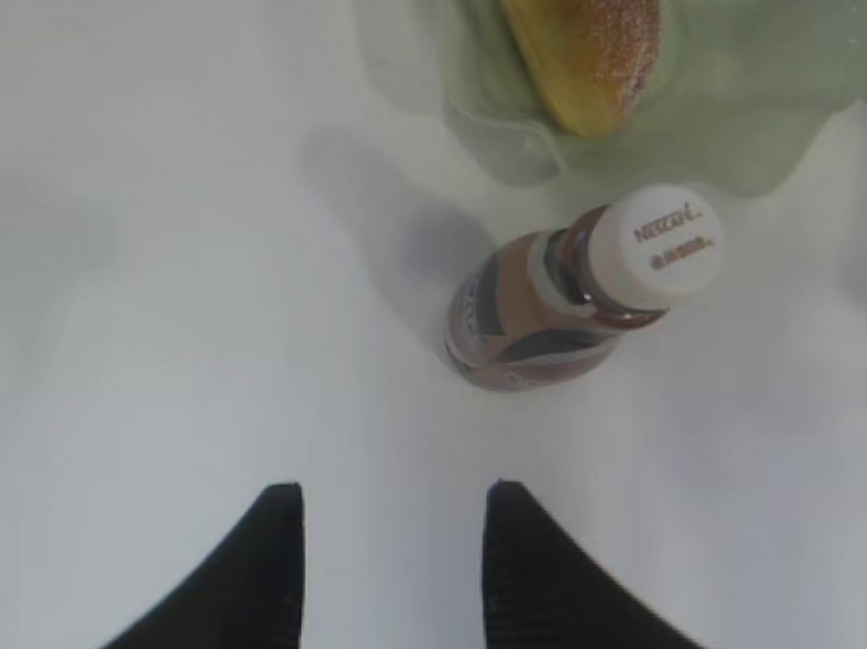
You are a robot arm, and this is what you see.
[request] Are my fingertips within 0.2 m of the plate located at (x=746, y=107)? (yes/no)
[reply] No
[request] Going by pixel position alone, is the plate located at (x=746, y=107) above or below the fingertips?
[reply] Above
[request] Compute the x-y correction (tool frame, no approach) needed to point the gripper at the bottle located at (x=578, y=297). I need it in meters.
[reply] right by 0.056, up by 0.004
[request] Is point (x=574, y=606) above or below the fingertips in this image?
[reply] Below
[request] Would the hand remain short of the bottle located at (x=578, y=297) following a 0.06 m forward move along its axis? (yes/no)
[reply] Yes
